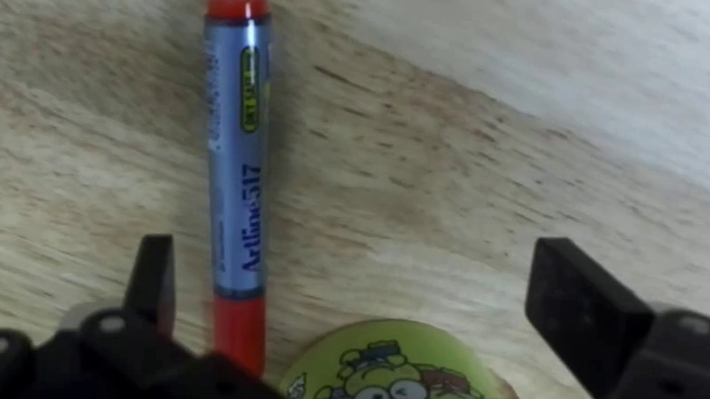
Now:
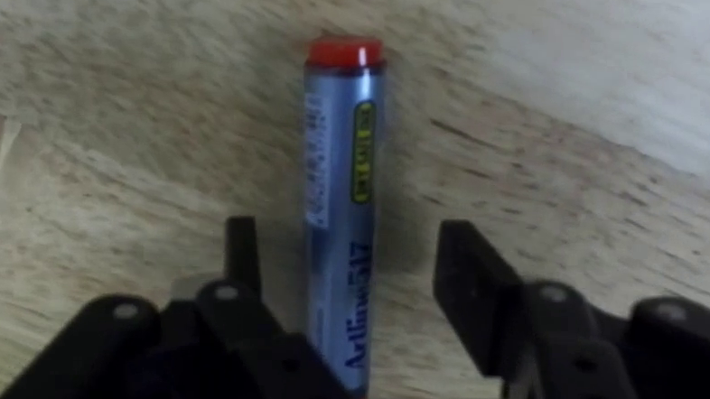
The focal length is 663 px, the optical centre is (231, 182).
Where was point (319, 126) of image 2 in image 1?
[214, 68]
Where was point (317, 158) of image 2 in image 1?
[214, 94]
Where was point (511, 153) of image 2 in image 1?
[383, 95]
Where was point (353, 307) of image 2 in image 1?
[247, 219]
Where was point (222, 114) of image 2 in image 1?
[142, 58]
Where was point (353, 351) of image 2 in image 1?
[249, 256]
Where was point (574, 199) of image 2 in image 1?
[435, 134]
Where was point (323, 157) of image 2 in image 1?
[218, 93]
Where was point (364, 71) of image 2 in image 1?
[249, 22]
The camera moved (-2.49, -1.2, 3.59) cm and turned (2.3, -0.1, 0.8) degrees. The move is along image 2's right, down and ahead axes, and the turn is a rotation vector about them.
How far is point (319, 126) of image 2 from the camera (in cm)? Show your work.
Match in image 1: (214, 68)
Lens distortion: small
Without the rotation = (214, 68) rotated by (-2.3, 0.1, -0.8) degrees = (214, 95)
Disparity in x = 214 - 319 = -105 px
Pixels from centre = 214 - 231 = -17 px
Depth = (focal length · move right - pixels from centre · move ahead) / disparity = (663 · (-2.49) - (-17) · 3.59) / (-105) = (-1650.87 - (-61.03)) / (-105) = -1589.84 / (-105) = 15.1 cm
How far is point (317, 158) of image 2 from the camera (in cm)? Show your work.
Match in image 1: (214, 94)
Lens distortion: small
Without the rotation = (214, 94) rotated by (-2.3, 0.1, -0.8) degrees = (214, 121)
Disparity in x = 214 - 317 = -103 px
Pixels from centre = 214 - 231 = -17 px
Depth = (focal length · move right - pixels from centre · move ahead) / disparity = (663 · (-2.49) - (-17) · 3.59) / (-103) = (-1650.87 - (-61.03)) / (-103) = -1589.84 / (-103) = 15.4 cm
